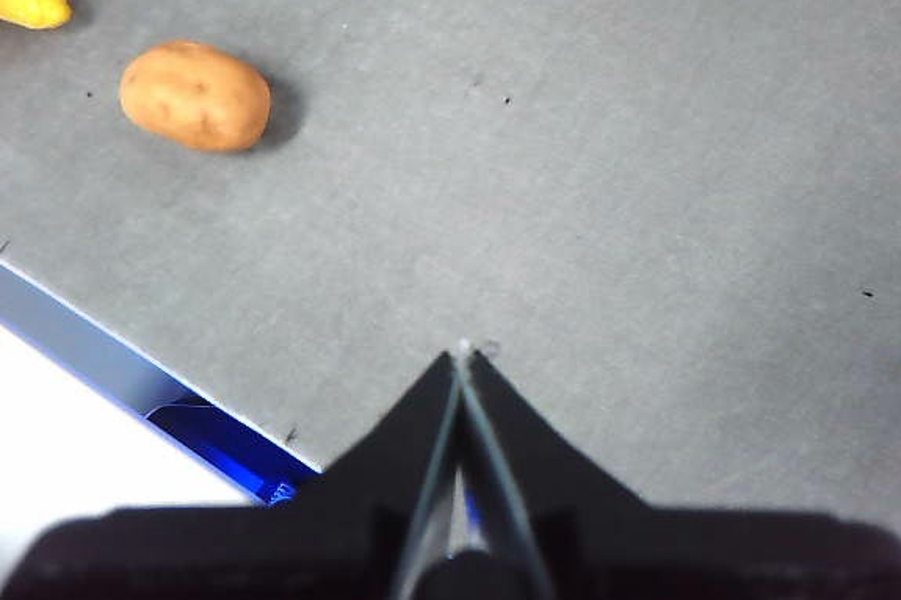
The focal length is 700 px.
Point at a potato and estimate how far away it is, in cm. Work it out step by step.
Location: (191, 93)
Endpoints: (127, 68), (266, 121)
Size in pixels = √((266 - 127)² + (121 - 68)²) = 149 px
Physical size ≈ 8.7 cm
Depth = focal length × physical size / size in pixels = 700 × 8.7 / 149 = 40.9 cm
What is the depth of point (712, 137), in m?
0.45
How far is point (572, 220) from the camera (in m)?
0.44
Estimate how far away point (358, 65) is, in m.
0.48
